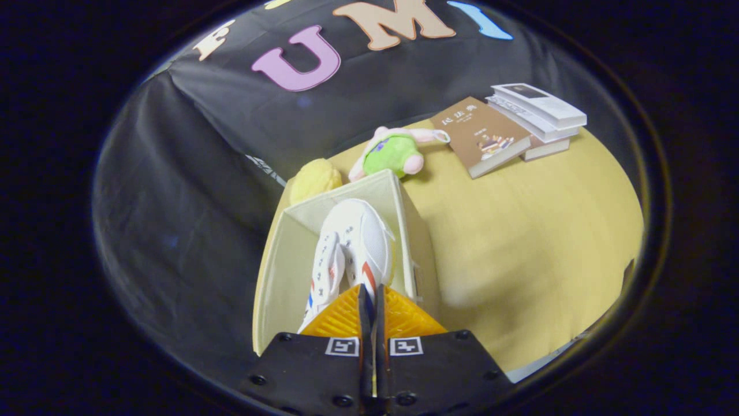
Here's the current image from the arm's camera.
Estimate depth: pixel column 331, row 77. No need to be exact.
Around 48 cm.
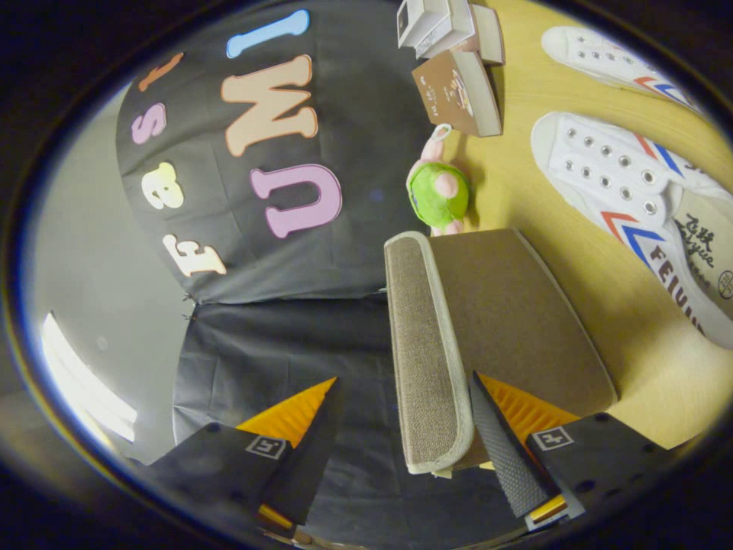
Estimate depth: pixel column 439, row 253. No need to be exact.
Around 24 cm.
